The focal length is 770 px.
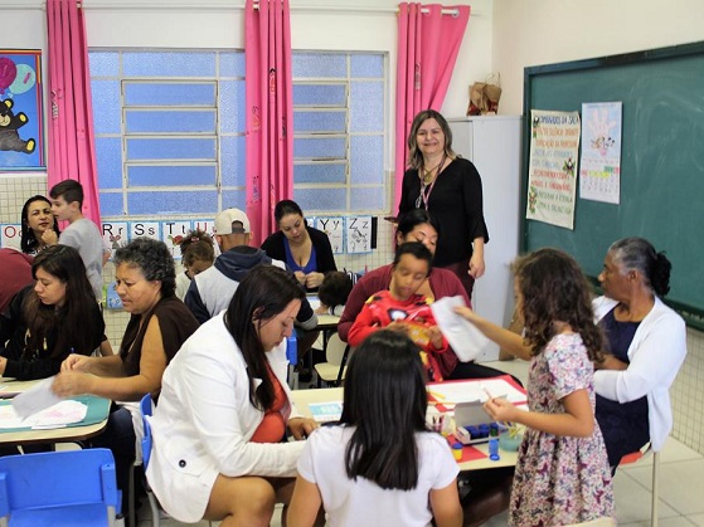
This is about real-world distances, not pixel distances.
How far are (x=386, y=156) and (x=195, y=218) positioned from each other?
1733mm

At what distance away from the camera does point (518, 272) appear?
8.17 ft

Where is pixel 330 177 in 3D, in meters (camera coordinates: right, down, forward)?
(-0.19, -0.76, 6.84)

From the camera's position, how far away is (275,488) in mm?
2704

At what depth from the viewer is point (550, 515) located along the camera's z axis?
8.14ft

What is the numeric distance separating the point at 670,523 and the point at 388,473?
7.73 ft

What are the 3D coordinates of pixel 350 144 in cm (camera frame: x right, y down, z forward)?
(-1, -105, 679)

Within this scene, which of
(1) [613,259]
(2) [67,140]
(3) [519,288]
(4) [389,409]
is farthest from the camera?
(2) [67,140]

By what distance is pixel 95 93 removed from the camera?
632 cm

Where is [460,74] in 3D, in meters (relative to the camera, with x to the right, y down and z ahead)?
(0.94, -1.64, 6.73)

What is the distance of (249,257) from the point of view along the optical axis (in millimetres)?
4110

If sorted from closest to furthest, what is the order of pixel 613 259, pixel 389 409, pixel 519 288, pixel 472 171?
pixel 389 409, pixel 519 288, pixel 613 259, pixel 472 171

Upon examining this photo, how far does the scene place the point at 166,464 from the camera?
258cm

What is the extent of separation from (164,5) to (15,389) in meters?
3.84

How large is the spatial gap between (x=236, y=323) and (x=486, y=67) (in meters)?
4.88

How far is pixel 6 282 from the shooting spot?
4115 mm

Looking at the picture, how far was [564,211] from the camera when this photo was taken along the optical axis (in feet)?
18.2

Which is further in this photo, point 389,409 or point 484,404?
point 484,404

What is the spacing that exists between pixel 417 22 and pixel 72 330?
4.12 m

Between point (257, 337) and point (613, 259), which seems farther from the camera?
point (613, 259)

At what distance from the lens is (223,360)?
2490 millimetres

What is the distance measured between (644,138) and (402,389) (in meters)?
3.36

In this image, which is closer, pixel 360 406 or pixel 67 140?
pixel 360 406
